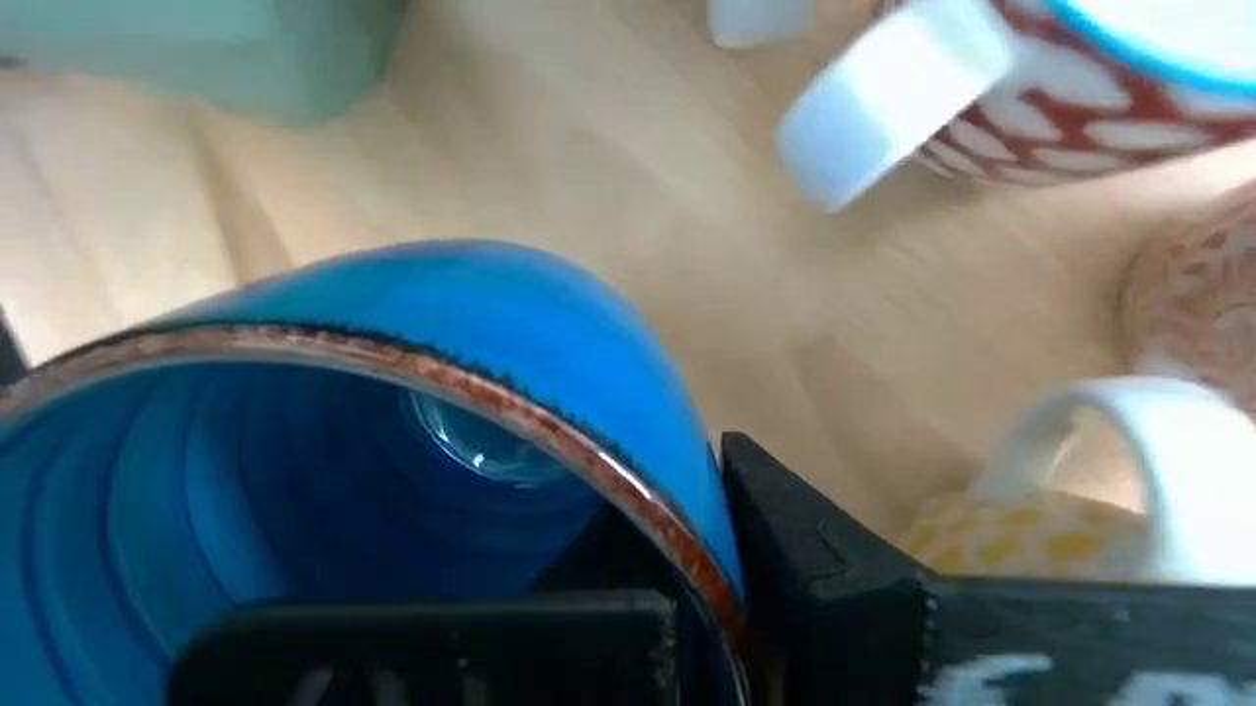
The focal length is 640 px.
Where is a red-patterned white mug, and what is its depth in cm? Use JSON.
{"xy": [1041, 91], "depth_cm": 9.5}
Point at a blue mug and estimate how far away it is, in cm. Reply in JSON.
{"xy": [360, 434], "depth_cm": 13.2}
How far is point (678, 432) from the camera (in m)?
0.083
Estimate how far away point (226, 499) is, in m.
0.103
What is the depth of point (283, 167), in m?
0.258
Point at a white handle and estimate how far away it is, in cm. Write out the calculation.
Pixel: (931, 57)
Endpoints: (854, 44), (929, 134)
Size in the image = √((929 - 854)² + (134 - 44)²) = 117 px
Real size ≈ 1.7 cm
Distance from the camera = focal length · real size / size in the image = 640 · 1.7 / 117 = 9.3 cm
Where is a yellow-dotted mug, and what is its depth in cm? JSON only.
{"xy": [1013, 528], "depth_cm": 13.3}
